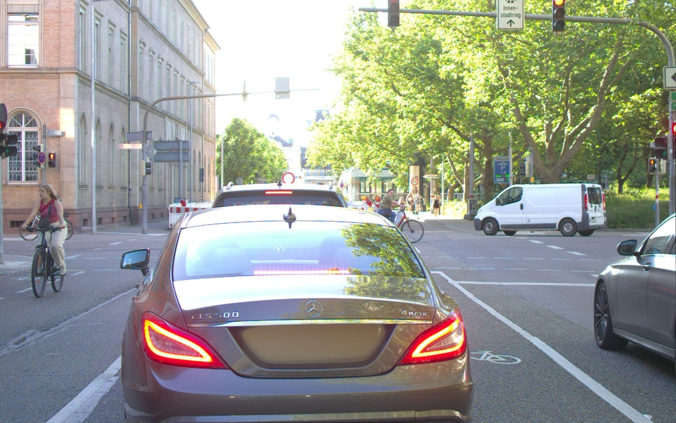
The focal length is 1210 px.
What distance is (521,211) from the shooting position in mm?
44476

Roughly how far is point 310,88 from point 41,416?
39.9m

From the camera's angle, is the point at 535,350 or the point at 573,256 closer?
the point at 535,350

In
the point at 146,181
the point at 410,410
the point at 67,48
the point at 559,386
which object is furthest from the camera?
the point at 146,181

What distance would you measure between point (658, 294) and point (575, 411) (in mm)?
2083

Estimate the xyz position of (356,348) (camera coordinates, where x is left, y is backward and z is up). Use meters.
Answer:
(-0.10, -5.77, -0.67)

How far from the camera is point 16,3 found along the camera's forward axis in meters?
44.4

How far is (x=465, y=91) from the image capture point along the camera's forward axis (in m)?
66.1

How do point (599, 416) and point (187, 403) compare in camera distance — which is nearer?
point (187, 403)

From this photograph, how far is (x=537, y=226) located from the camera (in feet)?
145

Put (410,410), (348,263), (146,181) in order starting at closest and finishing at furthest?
(410,410) < (348,263) < (146,181)

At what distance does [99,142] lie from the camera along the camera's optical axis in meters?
47.0

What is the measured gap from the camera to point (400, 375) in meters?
5.75

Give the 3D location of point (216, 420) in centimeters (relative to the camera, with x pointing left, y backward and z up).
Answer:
(55, -553, -97)

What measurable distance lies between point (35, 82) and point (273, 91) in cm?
923

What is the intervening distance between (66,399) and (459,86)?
5744 cm

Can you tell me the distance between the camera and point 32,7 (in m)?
44.4

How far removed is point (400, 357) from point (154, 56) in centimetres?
5508

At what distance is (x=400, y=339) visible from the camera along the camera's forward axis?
18.9 ft

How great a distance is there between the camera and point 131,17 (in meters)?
54.1

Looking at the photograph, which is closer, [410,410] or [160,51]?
[410,410]

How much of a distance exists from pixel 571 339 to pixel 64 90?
1350 inches

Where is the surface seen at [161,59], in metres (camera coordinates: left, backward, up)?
(8.82, -61.00, 7.40)
